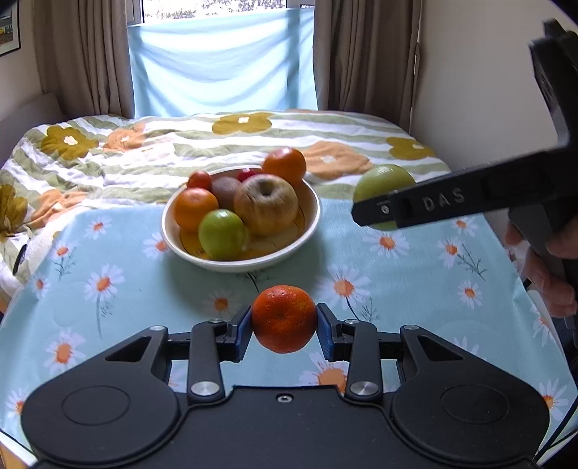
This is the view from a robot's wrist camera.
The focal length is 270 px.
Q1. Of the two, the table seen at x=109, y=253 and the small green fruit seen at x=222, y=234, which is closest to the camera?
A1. The small green fruit

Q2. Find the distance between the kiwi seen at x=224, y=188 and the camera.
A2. 34.3 centimeters

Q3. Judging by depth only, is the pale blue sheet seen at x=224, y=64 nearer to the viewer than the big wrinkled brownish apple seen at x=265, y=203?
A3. Nope

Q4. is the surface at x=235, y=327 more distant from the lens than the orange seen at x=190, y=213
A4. Nope

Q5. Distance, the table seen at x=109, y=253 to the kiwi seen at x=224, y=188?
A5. 18.6 centimeters

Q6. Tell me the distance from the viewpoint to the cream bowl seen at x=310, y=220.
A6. 32.5 centimeters

